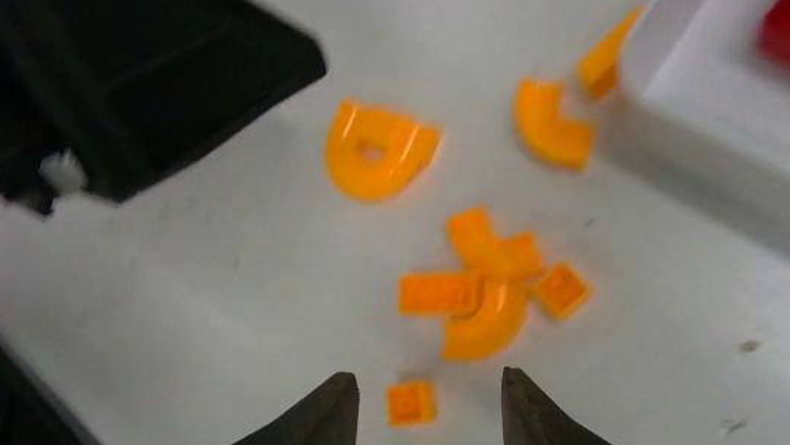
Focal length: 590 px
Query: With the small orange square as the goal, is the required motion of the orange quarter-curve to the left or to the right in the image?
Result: Left.
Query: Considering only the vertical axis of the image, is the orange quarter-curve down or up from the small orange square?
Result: Up.
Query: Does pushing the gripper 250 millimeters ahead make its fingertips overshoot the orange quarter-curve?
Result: Yes.
